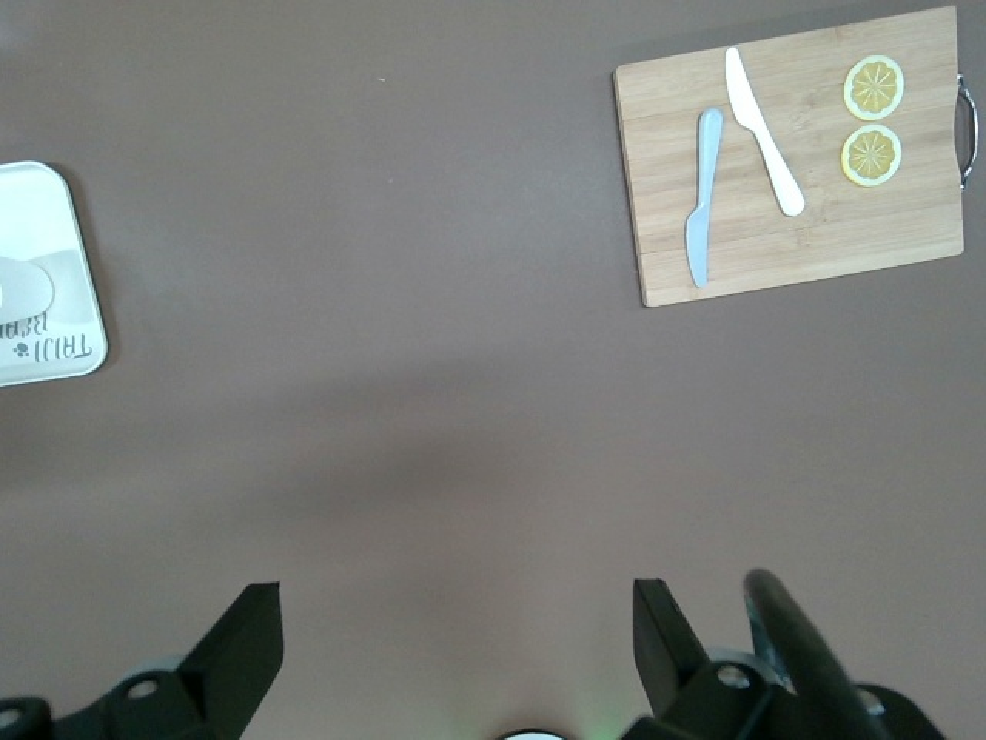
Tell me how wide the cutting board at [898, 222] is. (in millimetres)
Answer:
324 mm
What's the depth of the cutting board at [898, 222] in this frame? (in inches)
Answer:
23.6 in
